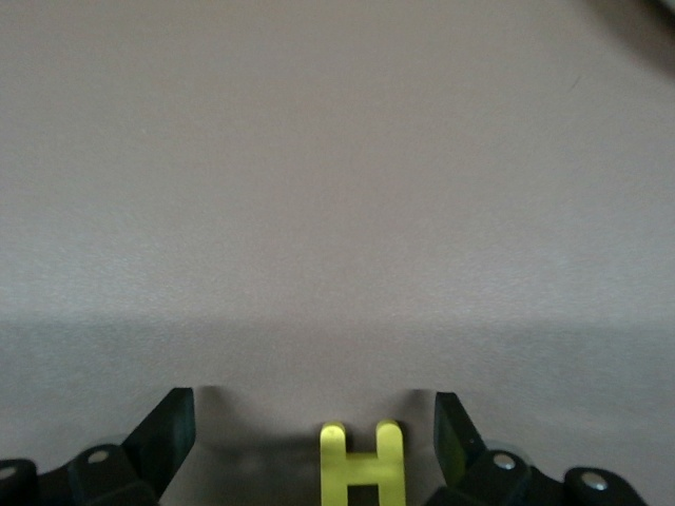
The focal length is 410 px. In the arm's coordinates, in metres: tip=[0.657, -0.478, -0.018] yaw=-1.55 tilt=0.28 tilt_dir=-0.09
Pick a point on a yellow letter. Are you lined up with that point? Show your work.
Yellow letter: pixel (343, 469)
Where the gripper would land: (315, 411)
Offset right in the image ~ 0.011 m
Offset up in the image ~ -0.016 m
Image right, in the arm's axes = (cos(yaw), sin(yaw)) = (cos(-1.55), sin(-1.55)) = (0.021, -1.000)
Image up, in the arm's axes = (-sin(yaw), cos(yaw)) = (1.000, 0.021)
Move = offset right * image right + offset up * image up = 0.011 * (0.021, -1.000) + (-0.016) * (1.000, 0.021) = (-0.016, -0.011) m
New position = tip + move = (0.657, -0.478) + (-0.016, -0.011) = (0.641, -0.489) m
Distance to move = sqrt((-0.016)**2 + (-0.011)**2) = 0.019 m
Lined up (within 0.02 m)? 0.019 < 0.02, so yes
